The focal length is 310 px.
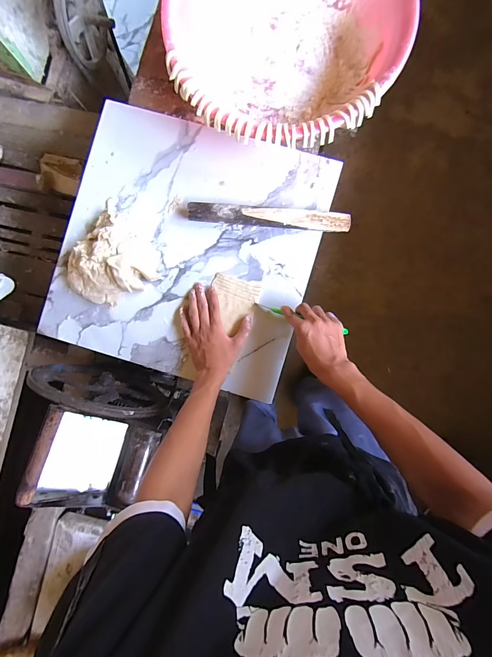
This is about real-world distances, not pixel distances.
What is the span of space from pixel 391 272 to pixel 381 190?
1.225ft

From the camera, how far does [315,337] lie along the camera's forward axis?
512mm

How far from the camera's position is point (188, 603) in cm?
24.1

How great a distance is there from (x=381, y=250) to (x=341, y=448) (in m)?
1.214

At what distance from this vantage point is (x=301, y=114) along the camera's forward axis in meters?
0.625

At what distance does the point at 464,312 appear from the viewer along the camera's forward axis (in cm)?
156.6

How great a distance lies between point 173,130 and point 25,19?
515mm

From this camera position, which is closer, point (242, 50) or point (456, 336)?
point (242, 50)

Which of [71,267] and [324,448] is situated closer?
[324,448]

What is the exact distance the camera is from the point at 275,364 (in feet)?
2.022

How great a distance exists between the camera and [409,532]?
311 mm

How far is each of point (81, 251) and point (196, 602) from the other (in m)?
0.557

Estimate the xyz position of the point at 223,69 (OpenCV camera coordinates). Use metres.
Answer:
(-0.044, -0.508, 0.615)

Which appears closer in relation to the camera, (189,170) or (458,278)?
(189,170)

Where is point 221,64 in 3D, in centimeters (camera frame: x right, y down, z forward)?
(-4.8, -51.5, 61.2)

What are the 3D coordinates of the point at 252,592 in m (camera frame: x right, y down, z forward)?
(0.006, 0.230, 0.274)

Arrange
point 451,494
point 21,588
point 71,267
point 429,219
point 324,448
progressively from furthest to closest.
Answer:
point 429,219, point 21,588, point 71,267, point 324,448, point 451,494

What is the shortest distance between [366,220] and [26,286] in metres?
1.421

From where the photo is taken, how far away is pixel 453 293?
4.995ft

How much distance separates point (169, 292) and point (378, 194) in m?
1.245

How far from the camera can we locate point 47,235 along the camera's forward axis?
41.67 inches

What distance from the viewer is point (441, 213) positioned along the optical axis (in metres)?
1.468

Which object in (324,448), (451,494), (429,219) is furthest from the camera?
(429,219)
